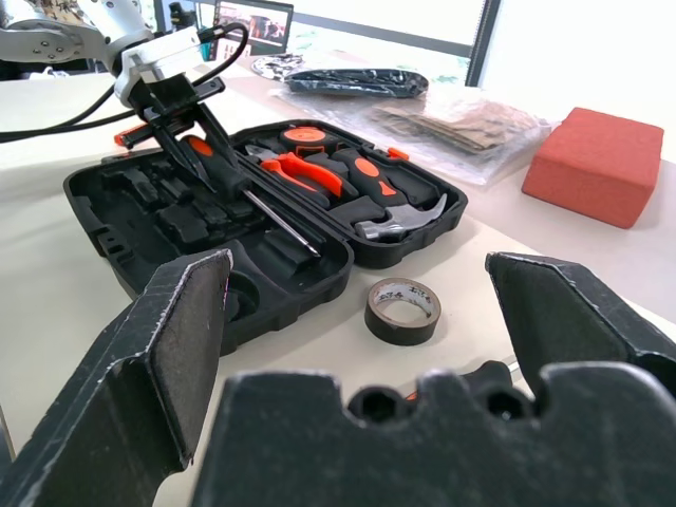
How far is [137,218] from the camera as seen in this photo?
347 mm

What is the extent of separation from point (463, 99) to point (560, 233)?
1.070 feet

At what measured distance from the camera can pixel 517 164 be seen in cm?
53.4

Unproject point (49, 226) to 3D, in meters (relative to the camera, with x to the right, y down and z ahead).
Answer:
(-0.238, -0.020, 0.347)

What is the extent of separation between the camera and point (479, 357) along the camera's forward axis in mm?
274

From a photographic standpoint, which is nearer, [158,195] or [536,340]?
[536,340]

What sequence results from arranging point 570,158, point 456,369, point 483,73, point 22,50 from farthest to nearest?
point 483,73 → point 570,158 → point 22,50 → point 456,369

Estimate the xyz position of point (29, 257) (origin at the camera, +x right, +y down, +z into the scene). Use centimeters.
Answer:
(-23.1, 0.5, 31.5)

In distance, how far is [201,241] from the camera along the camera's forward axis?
12.53 inches

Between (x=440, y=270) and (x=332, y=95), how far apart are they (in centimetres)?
44.9

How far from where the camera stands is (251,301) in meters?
0.266

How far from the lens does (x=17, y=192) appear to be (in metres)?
0.385

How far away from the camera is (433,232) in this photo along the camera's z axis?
13.65 inches

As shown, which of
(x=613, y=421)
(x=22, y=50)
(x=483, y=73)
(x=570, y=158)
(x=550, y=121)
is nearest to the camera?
(x=613, y=421)

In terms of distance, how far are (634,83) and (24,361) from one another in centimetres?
101.4

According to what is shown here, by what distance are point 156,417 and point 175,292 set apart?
19mm

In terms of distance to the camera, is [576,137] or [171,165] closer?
[171,165]

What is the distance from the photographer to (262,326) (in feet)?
0.842

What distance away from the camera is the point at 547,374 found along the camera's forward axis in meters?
0.052

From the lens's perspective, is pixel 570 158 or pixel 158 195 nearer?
pixel 158 195

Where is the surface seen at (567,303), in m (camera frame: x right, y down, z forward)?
(0.039, 0.009, 0.071)

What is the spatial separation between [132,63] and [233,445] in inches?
13.72

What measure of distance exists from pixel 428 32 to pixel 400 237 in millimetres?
917
